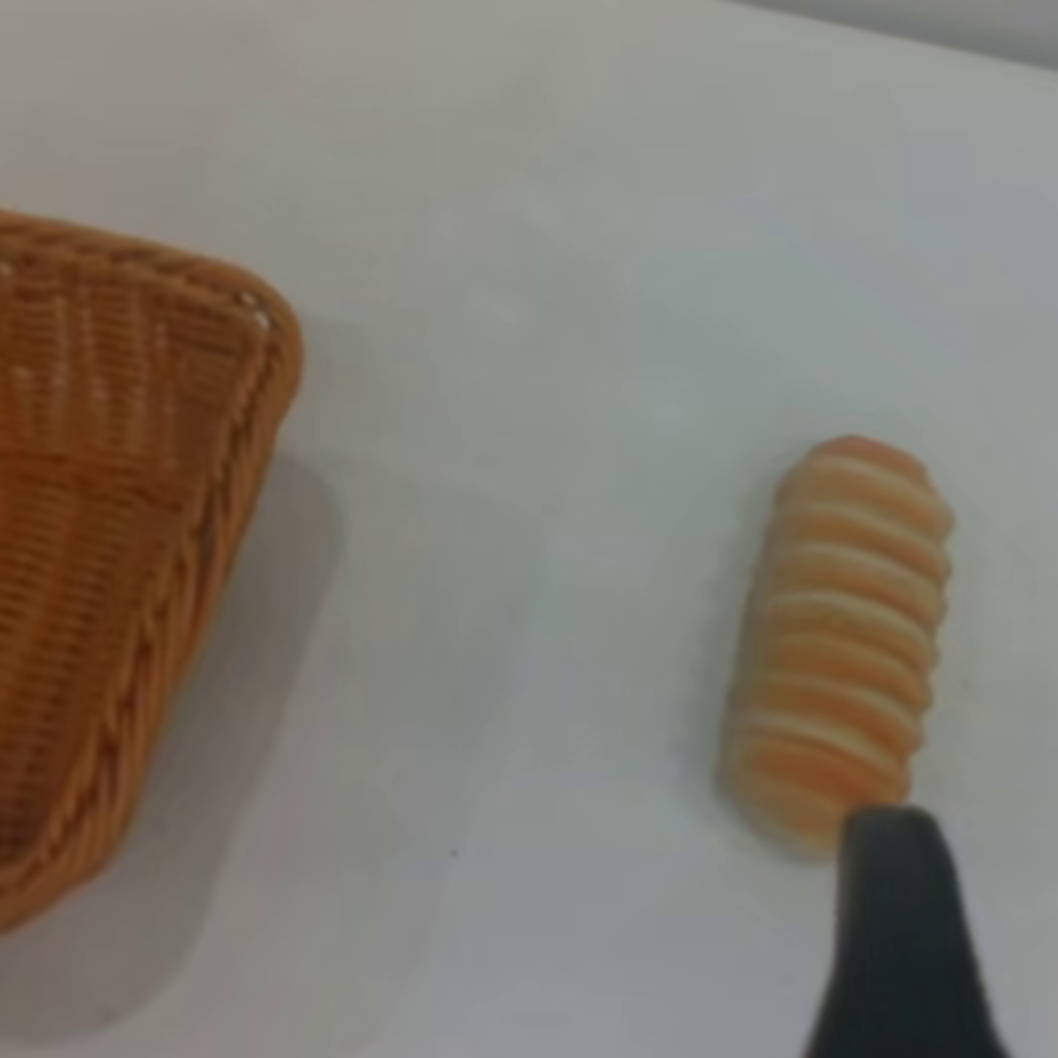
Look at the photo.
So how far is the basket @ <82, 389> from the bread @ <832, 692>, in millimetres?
roughly 251 mm
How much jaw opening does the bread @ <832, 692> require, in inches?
I'd estimate 2.4 in.
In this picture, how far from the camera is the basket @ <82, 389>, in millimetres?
471 mm or so.
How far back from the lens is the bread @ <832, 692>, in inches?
The camera is 17.5 in from the bread @ <832, 692>.
